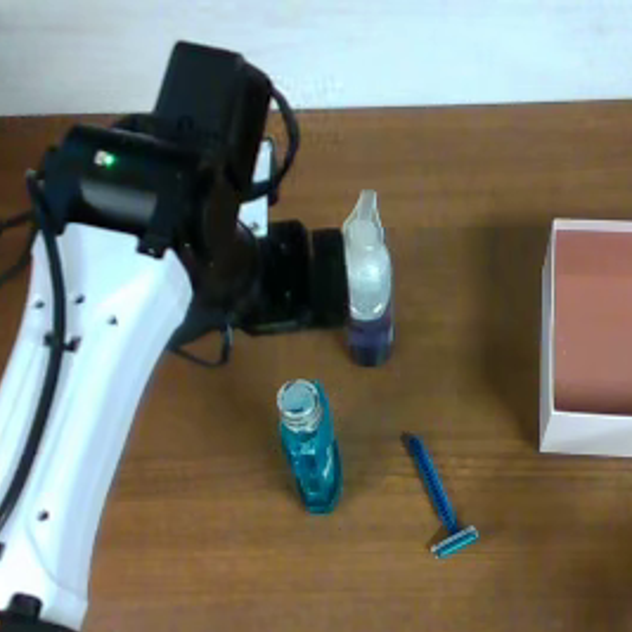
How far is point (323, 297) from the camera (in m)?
0.696
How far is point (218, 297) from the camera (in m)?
0.629
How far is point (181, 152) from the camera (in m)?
0.509
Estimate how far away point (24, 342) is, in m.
0.479
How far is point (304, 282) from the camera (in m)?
0.677
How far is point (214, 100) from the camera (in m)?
0.569
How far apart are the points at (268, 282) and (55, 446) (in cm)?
24.3
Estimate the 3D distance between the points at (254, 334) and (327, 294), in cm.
5.4
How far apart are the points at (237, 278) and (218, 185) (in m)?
0.107
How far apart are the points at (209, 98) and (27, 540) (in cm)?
25.7
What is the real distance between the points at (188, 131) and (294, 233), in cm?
12.7
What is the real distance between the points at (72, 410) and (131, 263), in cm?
7.3
